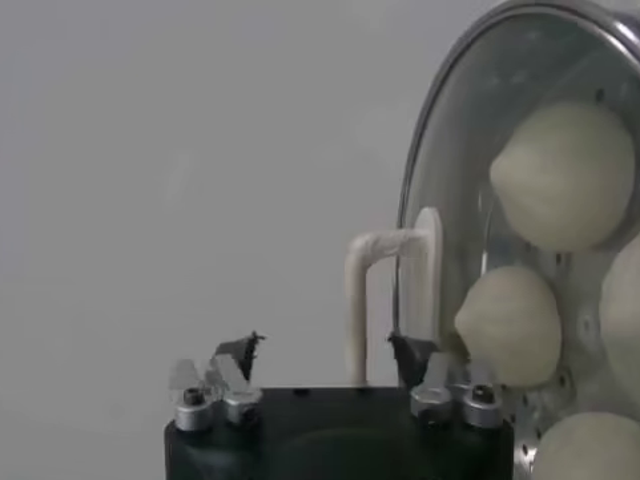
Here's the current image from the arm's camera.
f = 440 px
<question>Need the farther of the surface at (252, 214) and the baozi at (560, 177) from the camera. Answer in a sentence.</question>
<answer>Of the pair the surface at (252, 214) and the baozi at (560, 177), the one farther out is the surface at (252, 214).</answer>
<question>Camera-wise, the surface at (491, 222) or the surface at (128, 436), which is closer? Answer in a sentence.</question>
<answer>Of the surface at (491, 222) and the surface at (128, 436), the camera is closer to the surface at (491, 222).</answer>
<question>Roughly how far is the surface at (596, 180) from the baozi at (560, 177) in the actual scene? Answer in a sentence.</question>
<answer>The surface at (596, 180) and the baozi at (560, 177) sit about 0.7 in from each other.</answer>
